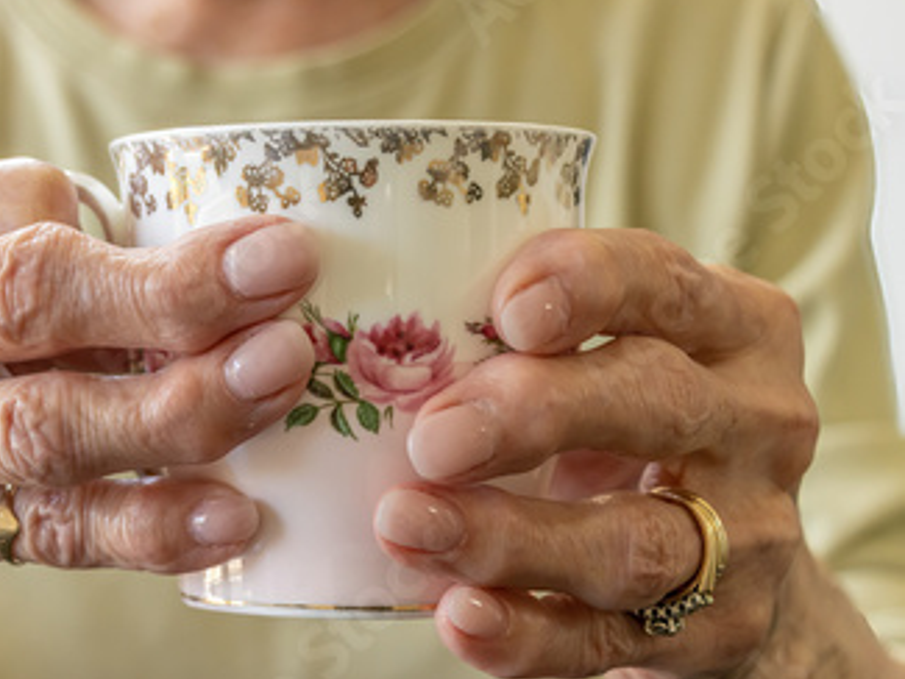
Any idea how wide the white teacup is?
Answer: 7.5 centimetres
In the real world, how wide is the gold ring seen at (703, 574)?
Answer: 2.3 centimetres
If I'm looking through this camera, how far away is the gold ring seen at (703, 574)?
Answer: 37.9 centimetres
